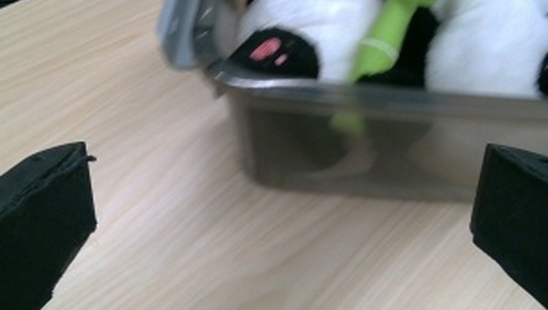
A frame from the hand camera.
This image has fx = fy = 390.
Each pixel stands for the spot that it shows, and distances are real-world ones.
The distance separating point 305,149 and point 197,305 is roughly 11.5 centimetres.
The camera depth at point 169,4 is 19.4 centimetres.
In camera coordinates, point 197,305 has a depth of 23.5 centimetres.
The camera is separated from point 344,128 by 18.7 centimetres.
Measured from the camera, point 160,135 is 28.9 centimetres away.
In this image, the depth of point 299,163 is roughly 23.0 centimetres.
